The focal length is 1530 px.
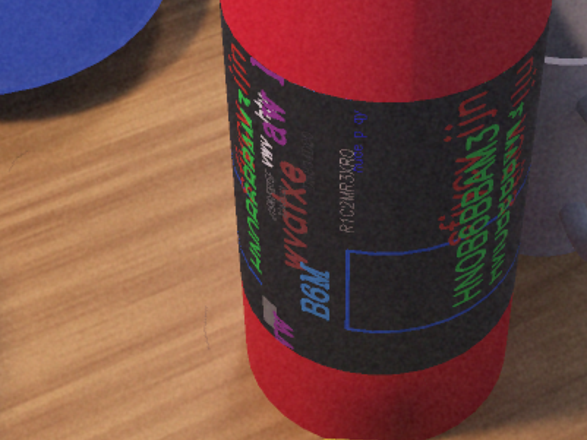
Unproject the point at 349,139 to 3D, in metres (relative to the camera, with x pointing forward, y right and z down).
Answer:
(0.387, 0.014, -0.020)

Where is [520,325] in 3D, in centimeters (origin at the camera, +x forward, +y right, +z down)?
(52.3, 7.8, 3.6)

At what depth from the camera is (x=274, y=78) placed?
38.5cm

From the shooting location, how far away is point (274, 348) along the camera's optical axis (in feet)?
1.57

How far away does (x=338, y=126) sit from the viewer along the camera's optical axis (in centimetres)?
38.5

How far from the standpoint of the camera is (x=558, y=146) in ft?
1.64

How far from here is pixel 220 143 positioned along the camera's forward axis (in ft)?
1.91

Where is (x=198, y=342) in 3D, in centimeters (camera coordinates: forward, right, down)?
(52.2, -3.2, 4.2)

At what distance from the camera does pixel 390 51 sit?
36.3cm

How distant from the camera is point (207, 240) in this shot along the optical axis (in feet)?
1.81

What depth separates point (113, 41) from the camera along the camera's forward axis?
593mm

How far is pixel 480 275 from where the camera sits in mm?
443
